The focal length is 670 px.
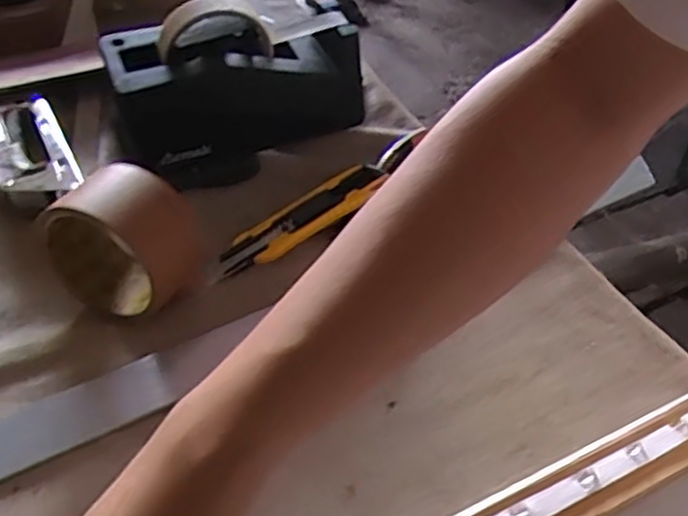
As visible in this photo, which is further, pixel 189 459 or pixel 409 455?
pixel 409 455

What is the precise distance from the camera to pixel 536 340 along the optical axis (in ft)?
1.49

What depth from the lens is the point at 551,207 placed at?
0.986 ft

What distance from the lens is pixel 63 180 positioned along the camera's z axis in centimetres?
48.4

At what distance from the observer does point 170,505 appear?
0.746 ft

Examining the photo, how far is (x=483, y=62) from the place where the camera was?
2730mm

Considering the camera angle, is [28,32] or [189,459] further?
[28,32]

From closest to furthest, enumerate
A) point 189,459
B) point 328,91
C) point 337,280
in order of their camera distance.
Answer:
point 189,459 < point 337,280 < point 328,91

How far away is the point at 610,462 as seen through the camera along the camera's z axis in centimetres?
36.9

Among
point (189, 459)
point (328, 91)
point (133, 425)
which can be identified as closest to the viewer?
point (189, 459)

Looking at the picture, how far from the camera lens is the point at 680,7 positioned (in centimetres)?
24.6

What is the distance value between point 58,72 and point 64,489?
1.274 feet

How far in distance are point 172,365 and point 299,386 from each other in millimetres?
183

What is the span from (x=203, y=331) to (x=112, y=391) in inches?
2.75

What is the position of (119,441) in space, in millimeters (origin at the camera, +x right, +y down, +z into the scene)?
(-124, 102, 372)

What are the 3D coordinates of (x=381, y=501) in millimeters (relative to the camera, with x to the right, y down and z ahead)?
(20, 131, 359)

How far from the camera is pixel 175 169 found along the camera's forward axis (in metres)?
0.53

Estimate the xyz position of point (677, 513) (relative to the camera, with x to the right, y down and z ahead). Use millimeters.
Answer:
(189, 145, 374)

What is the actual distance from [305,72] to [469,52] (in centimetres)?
234.0

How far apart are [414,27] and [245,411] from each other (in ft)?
8.52

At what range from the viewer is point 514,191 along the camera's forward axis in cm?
28.9

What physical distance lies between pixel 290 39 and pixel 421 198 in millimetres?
304

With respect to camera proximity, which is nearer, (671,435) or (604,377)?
(671,435)
